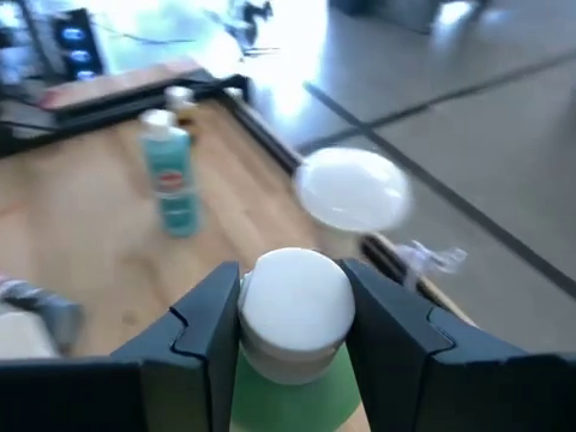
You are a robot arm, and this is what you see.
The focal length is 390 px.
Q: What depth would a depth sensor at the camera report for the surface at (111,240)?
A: approx. 0.480 m
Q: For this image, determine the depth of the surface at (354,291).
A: approx. 0.093 m
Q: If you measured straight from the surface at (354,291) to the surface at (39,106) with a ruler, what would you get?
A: approx. 0.688 m
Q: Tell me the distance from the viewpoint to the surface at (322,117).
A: approx. 2.242 m
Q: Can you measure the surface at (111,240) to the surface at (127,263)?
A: approx. 0.046 m
